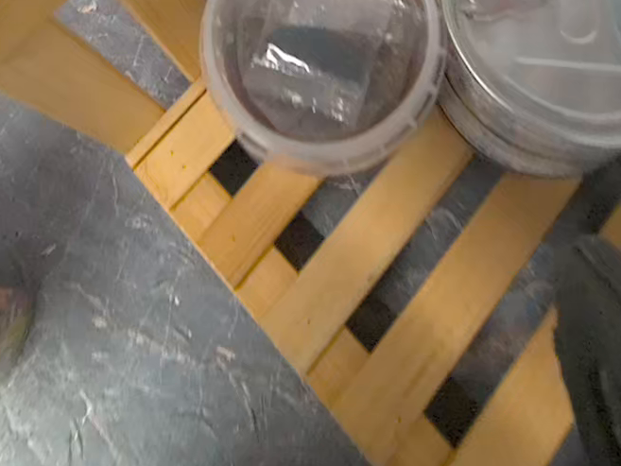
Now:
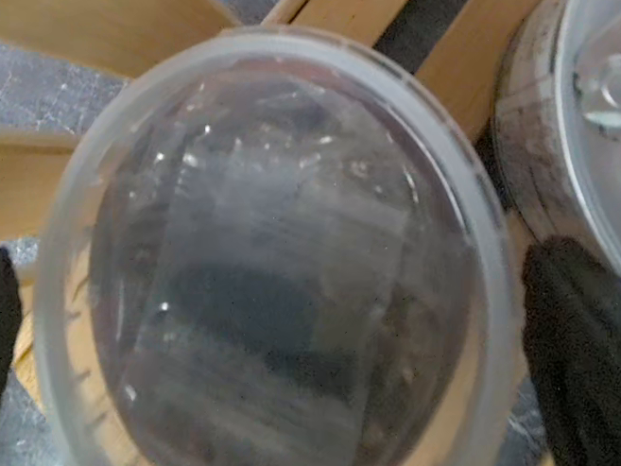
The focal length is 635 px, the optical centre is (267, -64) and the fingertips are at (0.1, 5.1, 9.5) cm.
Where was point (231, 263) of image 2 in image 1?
[302, 25]
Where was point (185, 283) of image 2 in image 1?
[278, 34]
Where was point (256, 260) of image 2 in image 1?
[314, 24]
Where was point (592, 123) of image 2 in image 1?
[459, 9]
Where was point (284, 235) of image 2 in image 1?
[330, 13]
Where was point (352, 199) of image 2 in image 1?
out of view
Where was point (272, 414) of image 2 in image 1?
[322, 90]
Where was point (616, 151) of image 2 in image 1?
[472, 22]
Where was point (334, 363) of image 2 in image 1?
[353, 68]
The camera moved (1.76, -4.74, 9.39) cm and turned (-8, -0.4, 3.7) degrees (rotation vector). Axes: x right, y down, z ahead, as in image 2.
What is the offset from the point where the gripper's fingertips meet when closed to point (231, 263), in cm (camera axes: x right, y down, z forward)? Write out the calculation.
Same point in image 1: (302, 25)
Lens distortion: small
Corrected for the turn = (302, 25) rotated by (8, 0.4, -3.7) degrees = (309, -67)
Shift in y = -67 − 263 = -330 px
Pixels from centre = -67 − (-64) = -3 px
Depth = (focal length × move down − pixels from centre × move ahead) ÷ shift = (635 × (-4.74) − (-3) × 9.39) ÷ (-330) = (-3009.9 − (-28.17)) ÷ (-330) = -2981.73 ÷ (-330) = 9.0 cm
Right of the camera ≈ -0.5 cm
Down from the camera ≈ 4.3 cm
Offset = (right, down, depth) − fingertips = (-0.5, 4.3, 9.0) − (0.1, 5.1, 9.5) = (-0.6, -0.8, -0.5) cm
Between the fingers? yes
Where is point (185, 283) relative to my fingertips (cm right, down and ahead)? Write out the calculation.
Same point in image 1: (278, 34)
Lens distortion: small
Corrected for the turn = (278, 34) rotated by (8, 0.4, -3.7) degrees = (286, -56)
Shift in y = -56 − 283 = -339 px
Pixels from centre = -56 − (-64) = 8 px
Depth = (focal length × move down − pixels from centre × move ahead) ÷ shift = (635 × (-4.74) − 8 × 9.39) ÷ (-339) = (-3009.9 − 75.12) ÷ (-339) = -3085.02 ÷ (-339) = 9.1 cm
Right of the camera ≈ -1.2 cm
Down from the camera ≈ 4.6 cm
Offset = (right, down, depth) − fingertips = (-1.2, 4.6, 9.1) − (0.1, 5.1, 9.5) = (-1.3, -0.5, -0.4) cm
Between the fingers? yes
